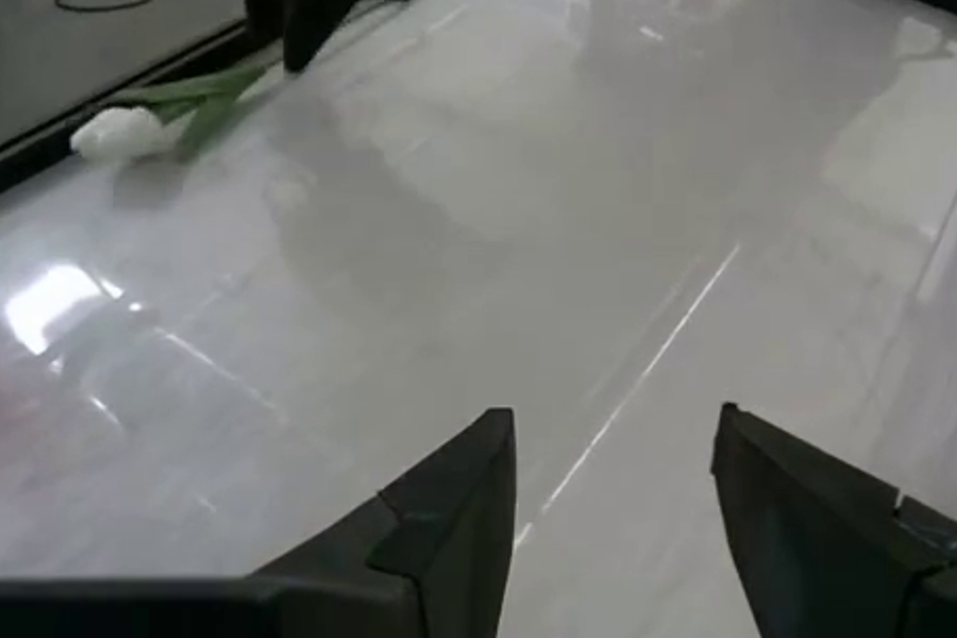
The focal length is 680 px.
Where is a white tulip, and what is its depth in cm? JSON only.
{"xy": [124, 135], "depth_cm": 42.3}
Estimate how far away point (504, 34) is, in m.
0.54
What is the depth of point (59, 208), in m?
0.40
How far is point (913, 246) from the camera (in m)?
0.43
